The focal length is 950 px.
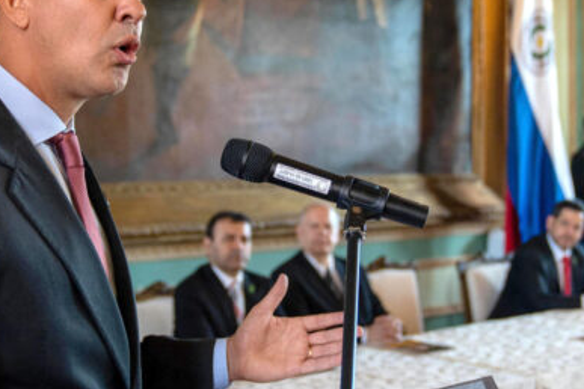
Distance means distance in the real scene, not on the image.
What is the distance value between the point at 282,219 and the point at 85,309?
15.4 ft

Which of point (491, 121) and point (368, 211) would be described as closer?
point (368, 211)

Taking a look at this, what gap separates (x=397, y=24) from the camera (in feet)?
21.2

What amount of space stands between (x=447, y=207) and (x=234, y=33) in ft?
6.79

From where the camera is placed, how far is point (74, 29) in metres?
1.09

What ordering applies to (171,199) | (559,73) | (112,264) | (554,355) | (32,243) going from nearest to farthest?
(32,243), (112,264), (554,355), (171,199), (559,73)

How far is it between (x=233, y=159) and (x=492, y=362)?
7.51 feet

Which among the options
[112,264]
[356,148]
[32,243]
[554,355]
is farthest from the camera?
[356,148]

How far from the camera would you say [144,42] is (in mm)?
5233

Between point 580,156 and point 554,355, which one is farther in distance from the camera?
point 580,156

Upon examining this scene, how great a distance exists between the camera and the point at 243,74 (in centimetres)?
568

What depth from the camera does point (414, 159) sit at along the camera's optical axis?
661cm

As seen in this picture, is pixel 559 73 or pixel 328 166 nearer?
pixel 328 166

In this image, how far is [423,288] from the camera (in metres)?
6.61

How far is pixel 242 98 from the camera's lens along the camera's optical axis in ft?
18.6

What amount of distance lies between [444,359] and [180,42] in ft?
9.11

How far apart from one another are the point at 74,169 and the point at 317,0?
4983 mm

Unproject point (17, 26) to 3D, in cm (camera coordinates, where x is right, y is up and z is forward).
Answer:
(-32, 20, 112)

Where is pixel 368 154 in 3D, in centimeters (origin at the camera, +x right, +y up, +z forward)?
(51, 27, 632)

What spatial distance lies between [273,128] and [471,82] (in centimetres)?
187

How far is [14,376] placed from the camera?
3.33 feet

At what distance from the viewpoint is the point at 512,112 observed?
21.5 feet

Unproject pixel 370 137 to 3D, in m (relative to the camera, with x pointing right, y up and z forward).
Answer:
(0.52, 0.38, 6.33)
